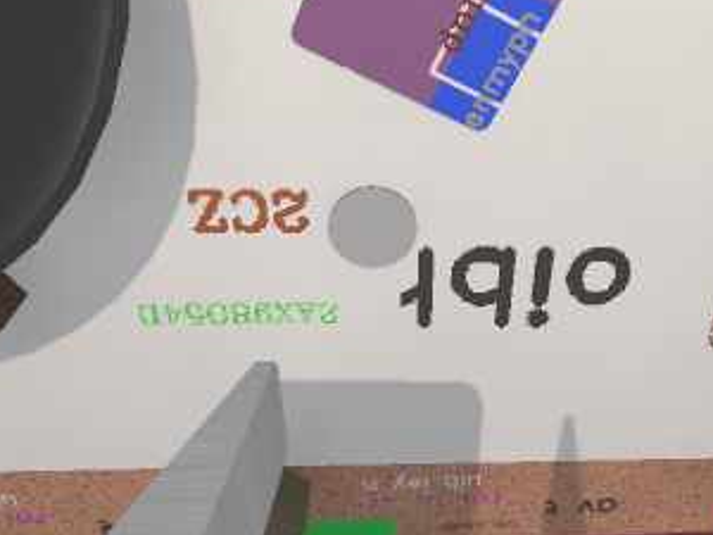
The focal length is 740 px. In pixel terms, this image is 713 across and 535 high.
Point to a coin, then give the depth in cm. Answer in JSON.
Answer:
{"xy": [371, 227], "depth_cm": 20.2}

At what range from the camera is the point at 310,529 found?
27.3 centimetres

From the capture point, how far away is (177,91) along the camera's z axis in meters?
0.187

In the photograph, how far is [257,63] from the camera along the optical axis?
18.2cm

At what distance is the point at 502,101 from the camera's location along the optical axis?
183 millimetres

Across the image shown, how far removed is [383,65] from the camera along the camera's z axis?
180mm

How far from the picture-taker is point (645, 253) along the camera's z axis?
20.6cm

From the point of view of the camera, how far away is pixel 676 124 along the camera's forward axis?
185 mm

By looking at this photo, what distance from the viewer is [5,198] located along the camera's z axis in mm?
166
